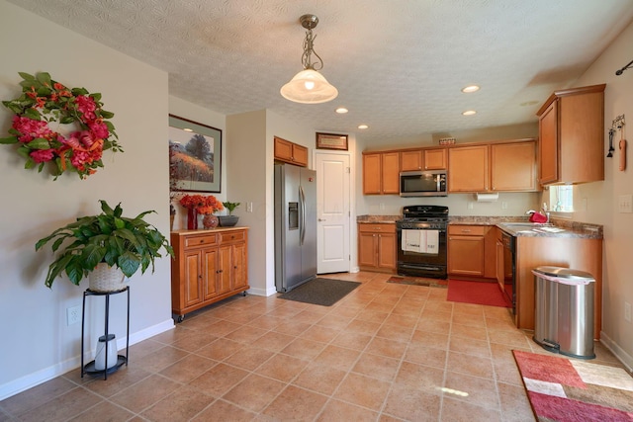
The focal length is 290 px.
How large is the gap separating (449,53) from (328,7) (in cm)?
117

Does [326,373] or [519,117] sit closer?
[326,373]

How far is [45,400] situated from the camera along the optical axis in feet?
5.83

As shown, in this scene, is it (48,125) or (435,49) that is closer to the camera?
(48,125)

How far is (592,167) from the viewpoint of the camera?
249cm

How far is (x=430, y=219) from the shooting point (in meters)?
4.91

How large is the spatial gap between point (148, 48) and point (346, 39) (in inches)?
62.4

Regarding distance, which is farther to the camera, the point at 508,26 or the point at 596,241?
the point at 596,241

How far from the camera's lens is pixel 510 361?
2184mm

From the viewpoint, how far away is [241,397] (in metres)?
1.79

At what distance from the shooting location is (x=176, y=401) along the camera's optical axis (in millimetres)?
1758

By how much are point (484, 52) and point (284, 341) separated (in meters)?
2.94

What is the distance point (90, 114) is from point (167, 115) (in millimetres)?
740

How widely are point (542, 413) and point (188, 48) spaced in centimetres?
340

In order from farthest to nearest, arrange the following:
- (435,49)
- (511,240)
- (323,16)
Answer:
(511,240) → (435,49) → (323,16)

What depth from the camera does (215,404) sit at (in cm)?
173

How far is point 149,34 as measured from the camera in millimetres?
2170

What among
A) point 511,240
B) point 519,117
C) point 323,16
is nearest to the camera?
point 323,16

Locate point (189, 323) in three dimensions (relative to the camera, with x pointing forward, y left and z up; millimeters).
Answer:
(2945, 1271, -1127)

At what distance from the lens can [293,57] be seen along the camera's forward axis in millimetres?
2518

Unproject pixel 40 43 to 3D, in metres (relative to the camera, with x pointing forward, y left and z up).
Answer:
(1.98, 1.86, 1.12)

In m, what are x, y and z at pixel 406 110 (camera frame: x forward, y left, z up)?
(3.86, -1.17, 1.32)

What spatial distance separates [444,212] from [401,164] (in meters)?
1.11
